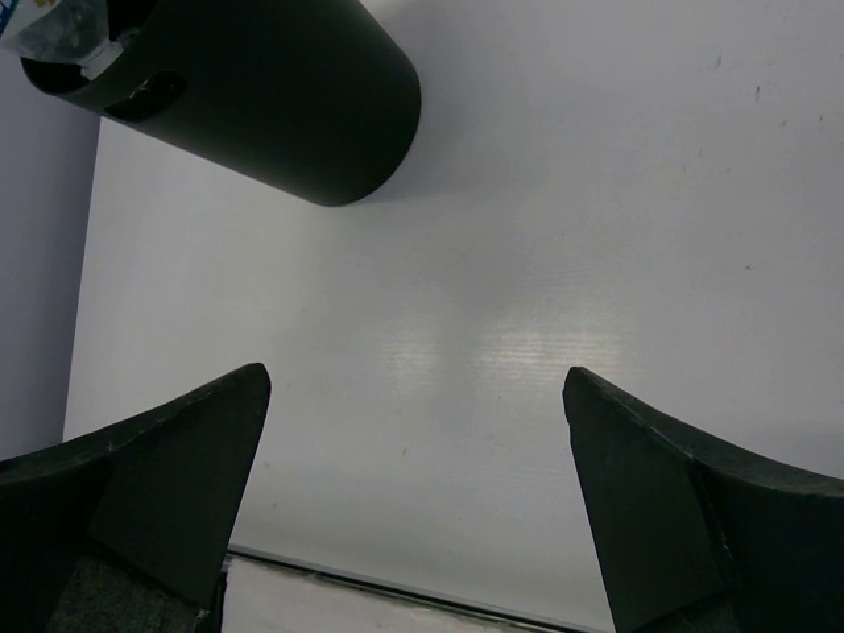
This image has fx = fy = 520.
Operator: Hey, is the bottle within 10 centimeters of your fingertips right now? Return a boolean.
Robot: False
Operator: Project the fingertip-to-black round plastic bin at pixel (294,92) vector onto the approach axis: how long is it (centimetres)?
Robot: 26.7 centimeters
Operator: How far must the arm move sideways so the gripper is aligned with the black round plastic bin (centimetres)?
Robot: 9.3 centimeters left
